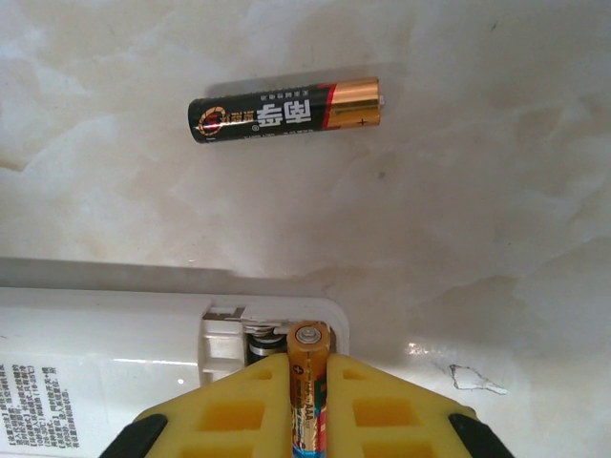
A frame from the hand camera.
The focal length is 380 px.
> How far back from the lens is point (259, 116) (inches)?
3.2 inches
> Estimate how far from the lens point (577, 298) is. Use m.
0.093 metres
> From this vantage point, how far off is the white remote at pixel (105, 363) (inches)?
3.7 inches
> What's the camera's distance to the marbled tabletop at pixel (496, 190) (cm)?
8.9 centimetres
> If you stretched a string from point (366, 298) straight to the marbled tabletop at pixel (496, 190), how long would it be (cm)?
4.2 centimetres
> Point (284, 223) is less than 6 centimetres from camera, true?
no
